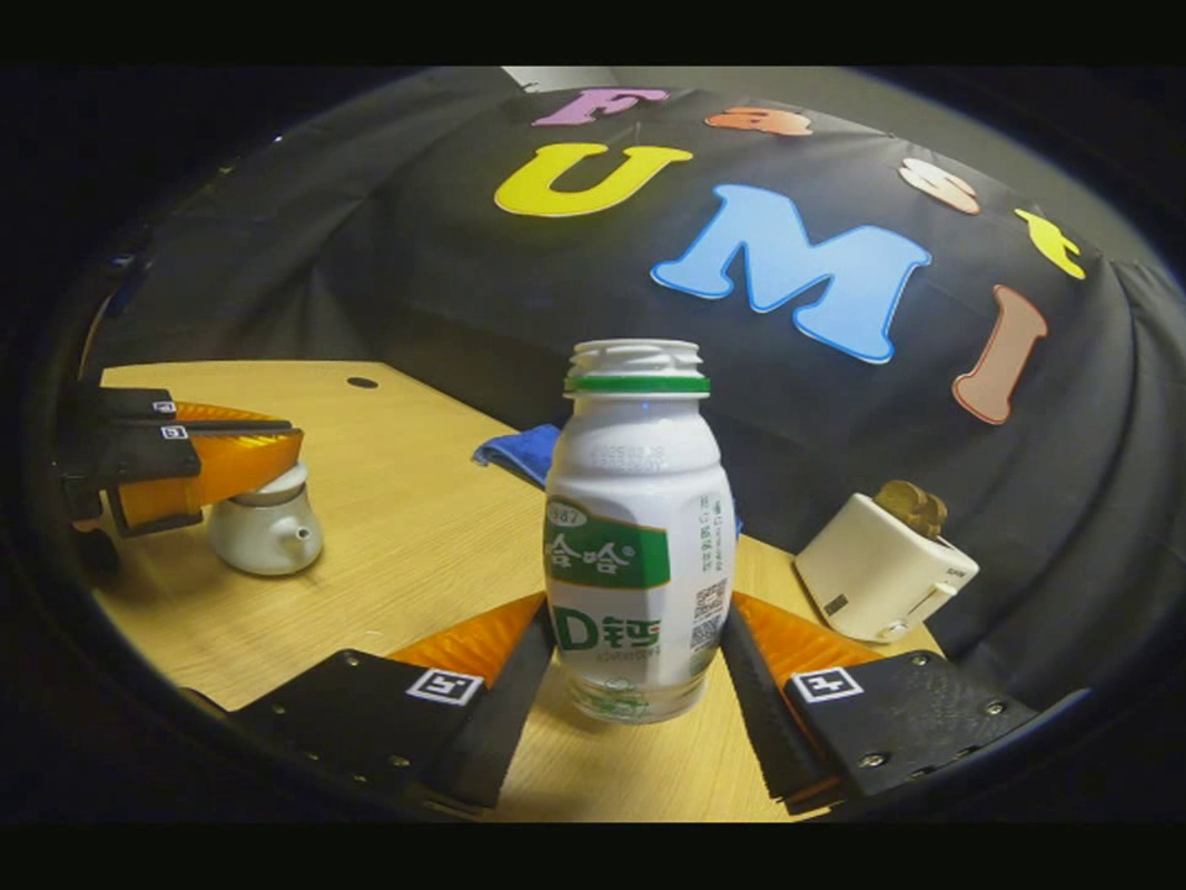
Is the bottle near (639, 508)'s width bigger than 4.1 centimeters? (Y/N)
Y
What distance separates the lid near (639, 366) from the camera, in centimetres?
10.1 centimeters
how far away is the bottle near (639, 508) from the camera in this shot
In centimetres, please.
10.0 centimeters
